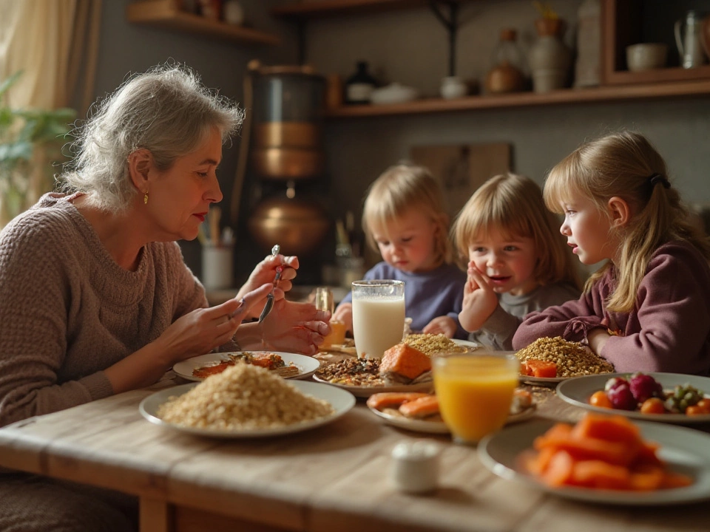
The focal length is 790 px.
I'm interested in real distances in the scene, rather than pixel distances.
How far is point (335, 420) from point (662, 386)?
556mm

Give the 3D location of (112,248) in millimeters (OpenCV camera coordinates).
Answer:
(-497, -36, 1587)

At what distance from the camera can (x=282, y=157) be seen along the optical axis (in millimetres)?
3629

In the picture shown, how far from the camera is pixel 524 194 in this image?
7.28ft

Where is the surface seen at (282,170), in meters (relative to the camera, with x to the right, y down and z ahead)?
(-0.34, -0.45, 3.64)

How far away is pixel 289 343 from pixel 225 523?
0.83 metres

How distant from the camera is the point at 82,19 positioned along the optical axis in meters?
3.10

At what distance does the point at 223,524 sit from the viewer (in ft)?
3.22

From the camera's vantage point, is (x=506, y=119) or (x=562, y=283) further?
(x=506, y=119)

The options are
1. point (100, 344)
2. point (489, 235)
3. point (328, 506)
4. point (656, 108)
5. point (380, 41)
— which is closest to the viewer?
point (328, 506)

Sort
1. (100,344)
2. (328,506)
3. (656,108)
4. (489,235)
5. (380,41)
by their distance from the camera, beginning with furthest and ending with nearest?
(380,41) → (656,108) → (489,235) → (100,344) → (328,506)

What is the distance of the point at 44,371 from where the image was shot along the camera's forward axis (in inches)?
50.9

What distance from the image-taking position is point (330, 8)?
3.88 m

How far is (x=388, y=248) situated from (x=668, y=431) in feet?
5.10

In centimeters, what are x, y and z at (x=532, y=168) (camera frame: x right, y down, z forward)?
(80, -44, 363)

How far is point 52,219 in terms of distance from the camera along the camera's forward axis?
1.44 meters

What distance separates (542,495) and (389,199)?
167 cm

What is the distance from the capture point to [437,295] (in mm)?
2540

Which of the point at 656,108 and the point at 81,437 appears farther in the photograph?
the point at 656,108

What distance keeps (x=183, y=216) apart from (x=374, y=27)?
8.81 ft

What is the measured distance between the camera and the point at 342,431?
1105 mm

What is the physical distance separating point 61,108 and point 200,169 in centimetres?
167

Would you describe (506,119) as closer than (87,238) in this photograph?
No
